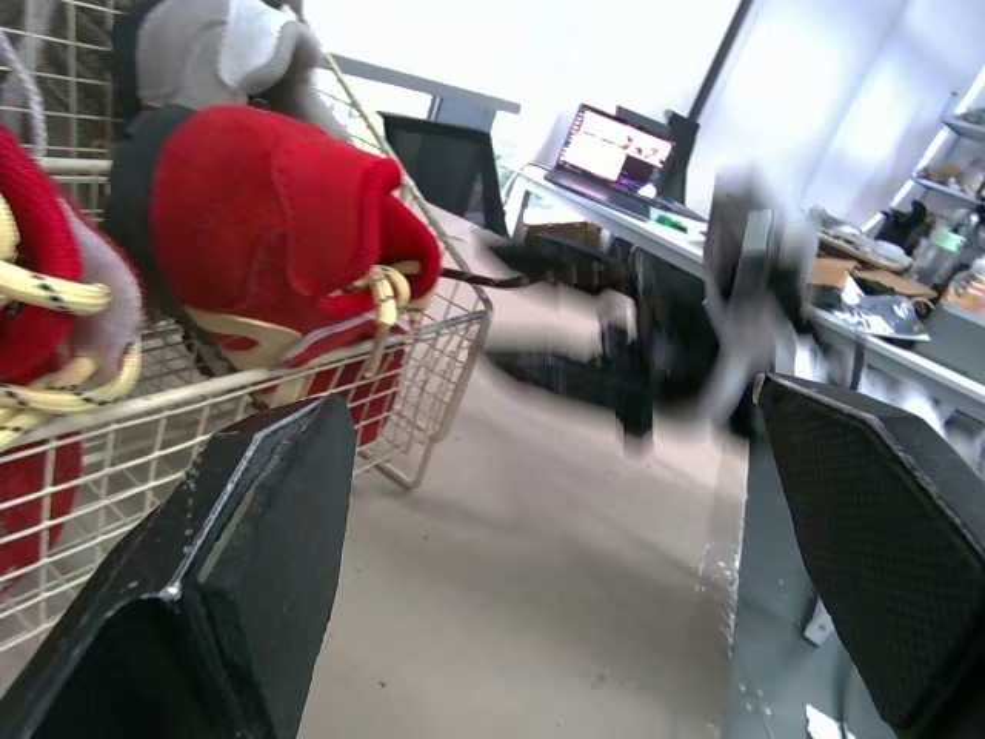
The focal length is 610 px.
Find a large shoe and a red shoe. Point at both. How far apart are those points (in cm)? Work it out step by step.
Large shoe: pixel (70, 293), depth ≈ 11.5 cm
Red shoe: pixel (282, 230), depth ≈ 17.9 cm
Gap in the image plane ≈ 3.2 cm
Depth gap = 17.9 - 11.5 = 6.4 cm
Straight-line distance = √(gap in the image plane² + depth gap²) = √(3.2² + 6.4²) = 7.2 cm
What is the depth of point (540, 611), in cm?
26.5
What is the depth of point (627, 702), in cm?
23.8
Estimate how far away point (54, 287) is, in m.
0.11
